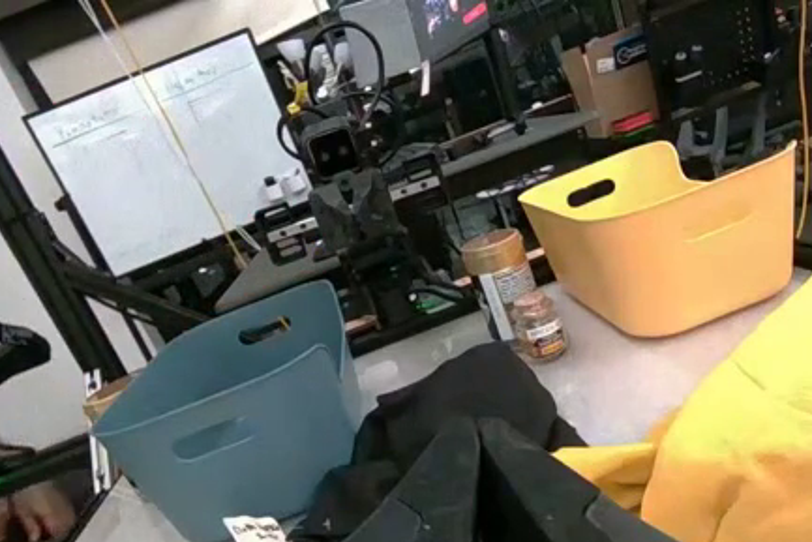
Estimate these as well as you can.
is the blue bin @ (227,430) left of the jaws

Yes.

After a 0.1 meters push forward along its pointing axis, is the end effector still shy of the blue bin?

Yes.

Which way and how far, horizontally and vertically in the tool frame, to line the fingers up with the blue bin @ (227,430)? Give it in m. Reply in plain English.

It's 0.16 meters to the left and 0.17 meters down.

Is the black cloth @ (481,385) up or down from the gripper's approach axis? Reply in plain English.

Go down.

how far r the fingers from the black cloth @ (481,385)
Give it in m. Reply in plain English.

Around 0.31 meters to the black cloth @ (481,385).

